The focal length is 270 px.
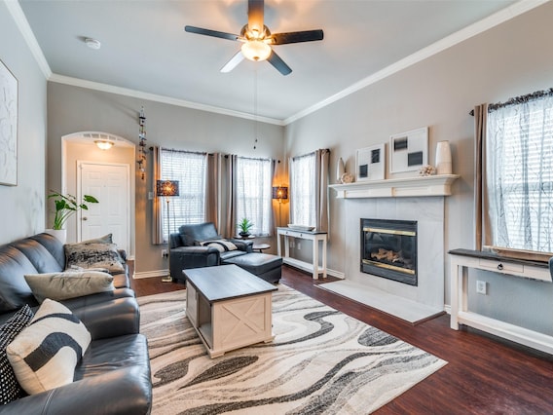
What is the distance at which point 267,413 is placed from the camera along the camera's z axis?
1626 mm

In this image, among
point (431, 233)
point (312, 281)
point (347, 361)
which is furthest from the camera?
point (312, 281)

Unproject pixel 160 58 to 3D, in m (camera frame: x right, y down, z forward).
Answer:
(-1.51, -1.92, 3.53)

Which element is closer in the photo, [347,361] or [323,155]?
[347,361]

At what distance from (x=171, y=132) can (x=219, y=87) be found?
1.27 meters

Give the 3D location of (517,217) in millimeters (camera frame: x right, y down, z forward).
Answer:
(2269, 95, 2527)

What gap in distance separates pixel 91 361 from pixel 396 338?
240cm

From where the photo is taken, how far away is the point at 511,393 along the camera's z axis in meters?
1.80

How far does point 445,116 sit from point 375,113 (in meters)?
1.04

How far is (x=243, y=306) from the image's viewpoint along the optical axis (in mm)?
2347

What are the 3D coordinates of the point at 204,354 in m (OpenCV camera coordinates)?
(-0.60, 1.23, 2.28)

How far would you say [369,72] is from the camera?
3.86m

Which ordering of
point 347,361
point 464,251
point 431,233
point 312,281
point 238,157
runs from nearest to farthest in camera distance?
point 347,361 → point 464,251 → point 431,233 → point 312,281 → point 238,157

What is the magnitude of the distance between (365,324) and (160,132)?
4.41 m

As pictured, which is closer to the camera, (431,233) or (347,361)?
(347,361)

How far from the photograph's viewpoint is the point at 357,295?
3.67m

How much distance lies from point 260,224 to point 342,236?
187 cm

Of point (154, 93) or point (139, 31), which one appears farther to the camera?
point (154, 93)

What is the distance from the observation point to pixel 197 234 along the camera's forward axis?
469 centimetres

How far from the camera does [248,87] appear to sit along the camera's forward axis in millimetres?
4356

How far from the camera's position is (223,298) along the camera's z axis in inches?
87.1

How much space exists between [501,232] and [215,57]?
12.4ft

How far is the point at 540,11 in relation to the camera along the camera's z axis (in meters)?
2.40
